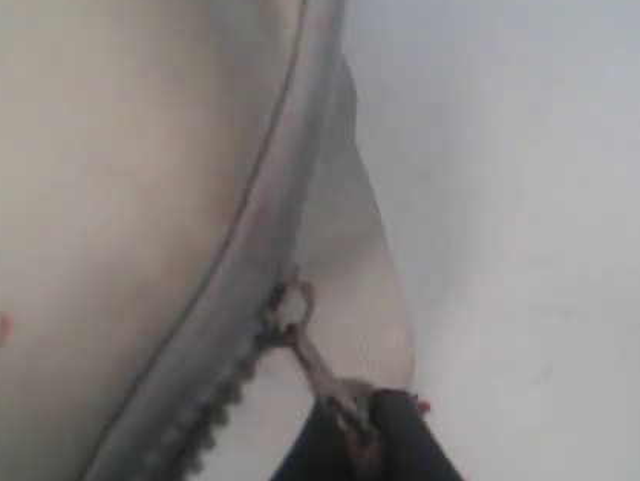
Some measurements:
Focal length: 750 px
<question>Looking at this photo, what's the depth of the point at x=487, y=158 (mm)? No need to be exact.</question>
<answer>About 257 millimetres.</answer>
<question>Looking at this photo, what's the depth of the point at x=506, y=250 (mm)? No need to be exact.</question>
<answer>About 257 millimetres.</answer>
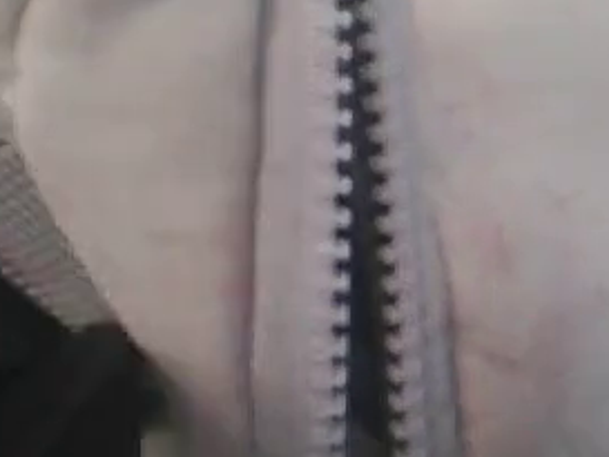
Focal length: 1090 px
<question>Looking at this photo, what's the depth of the point at x=139, y=328 (mm)? No need to be exact.</question>
<answer>About 111 millimetres.</answer>
<question>Looking at this photo, what's the depth of the point at x=128, y=179 (mm)? No need to be exact.</question>
<answer>About 107 millimetres.</answer>
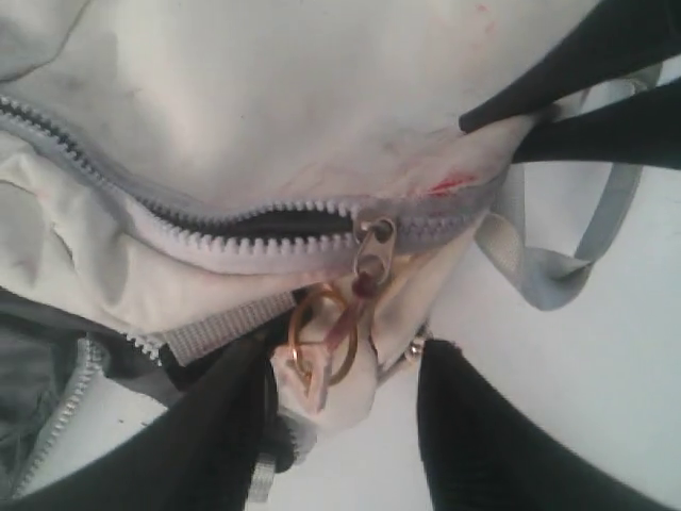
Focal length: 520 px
<question>Looking at this photo, what's the depth of the point at x=69, y=223 (mm)? No need to be exact.</question>
<answer>About 150 millimetres.</answer>
<question>Looking at this photo, what's the depth of the point at x=139, y=445 (mm)? No need to be exact.</question>
<answer>About 73 millimetres.</answer>
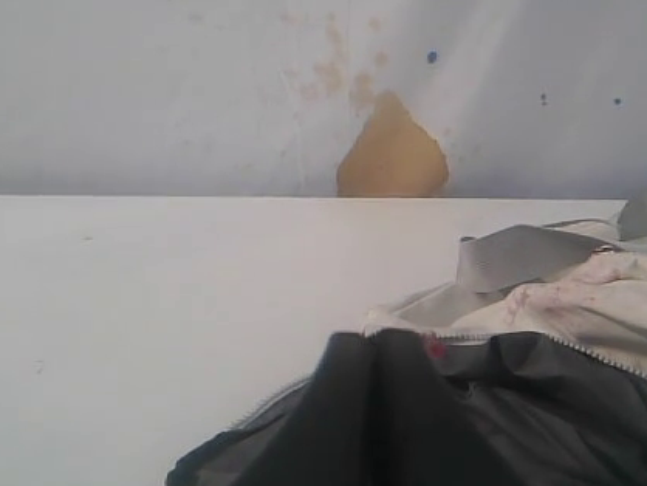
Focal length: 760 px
<question>Looking at this photo, what's the depth of the point at x=621, y=160 (mm)? No need to be exact.</question>
<answer>About 764 millimetres.</answer>
<question>Looking at this photo, what's the depth of the point at x=248, y=350 (mm)? No need to be exact.</question>
<answer>About 539 millimetres.</answer>
